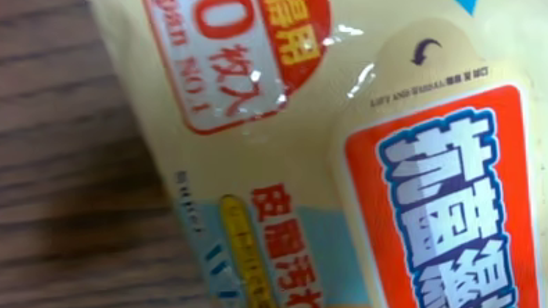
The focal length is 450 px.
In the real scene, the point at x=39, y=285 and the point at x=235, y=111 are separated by 3.1 inches, point to point.
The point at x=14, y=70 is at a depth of 4.7 inches.
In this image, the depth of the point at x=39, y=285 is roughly 4.9 inches.
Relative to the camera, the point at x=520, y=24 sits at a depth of 3.5 inches.
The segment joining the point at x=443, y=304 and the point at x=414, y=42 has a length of 2.2 inches.
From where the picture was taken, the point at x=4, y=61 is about 4.7 inches away.
